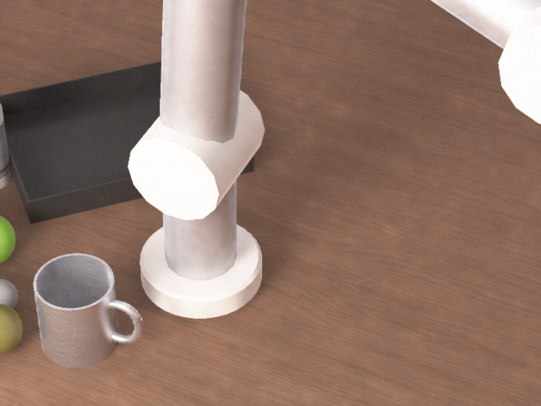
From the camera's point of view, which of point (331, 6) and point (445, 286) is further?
point (331, 6)

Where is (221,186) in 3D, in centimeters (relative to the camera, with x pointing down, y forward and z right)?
(-1.7, 162.7, -5.2)

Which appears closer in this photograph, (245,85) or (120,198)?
(120,198)

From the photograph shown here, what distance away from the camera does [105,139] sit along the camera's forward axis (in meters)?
1.99

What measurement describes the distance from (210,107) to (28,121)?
0.50m

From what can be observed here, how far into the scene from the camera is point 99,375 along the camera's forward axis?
169.8cm

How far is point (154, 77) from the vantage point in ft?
6.80

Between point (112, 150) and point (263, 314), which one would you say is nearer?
point (263, 314)

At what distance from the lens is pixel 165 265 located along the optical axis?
5.829 feet

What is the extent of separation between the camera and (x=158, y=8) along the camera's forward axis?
2215 millimetres

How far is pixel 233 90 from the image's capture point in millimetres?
1597

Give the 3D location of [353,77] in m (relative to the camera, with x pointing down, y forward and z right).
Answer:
(-0.170, 2.098, 0.112)

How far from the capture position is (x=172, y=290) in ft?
5.73

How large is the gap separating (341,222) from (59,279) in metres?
0.36

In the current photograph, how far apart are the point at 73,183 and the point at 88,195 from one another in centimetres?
5.6

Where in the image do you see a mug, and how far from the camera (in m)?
(81, 326), 1.663 m

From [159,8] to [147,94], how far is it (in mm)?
203

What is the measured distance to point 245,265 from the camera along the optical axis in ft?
5.83
